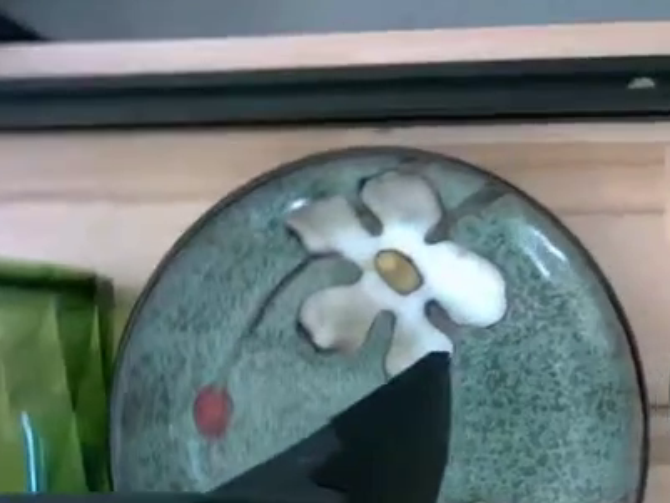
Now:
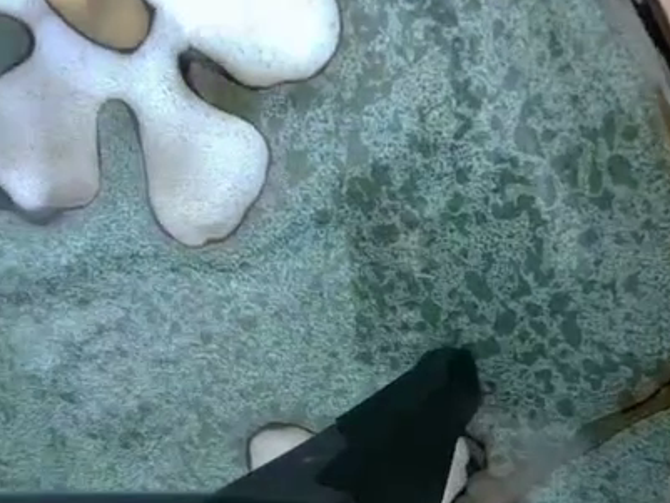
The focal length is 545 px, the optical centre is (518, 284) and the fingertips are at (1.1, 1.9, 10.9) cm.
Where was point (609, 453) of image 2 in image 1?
out of view
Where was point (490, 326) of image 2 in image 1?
[535, 460]
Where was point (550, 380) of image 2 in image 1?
[558, 493]
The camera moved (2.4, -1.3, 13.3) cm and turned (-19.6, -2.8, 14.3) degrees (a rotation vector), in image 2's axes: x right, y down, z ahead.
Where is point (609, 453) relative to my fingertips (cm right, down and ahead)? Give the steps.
Match in image 1: out of view, so can't triangulate
Estimated depth ≈ 9.6 cm
Right of the camera = (x - centre x) × depth / focal length = (609 - 518) × 9.6 / 545 = 1.6 cm
Down from the camera = (y - centre y) × depth / focal length = (453 - 284) × 9.6 / 545 = 3.0 cm
Offset = (right, down, depth) - fingertips = (1.6, 3.0, 9.6) - (1.1, 1.9, 10.9) = (0.5, 1.1, -1.3) cm
Would closing now pinch that exact spot? yes
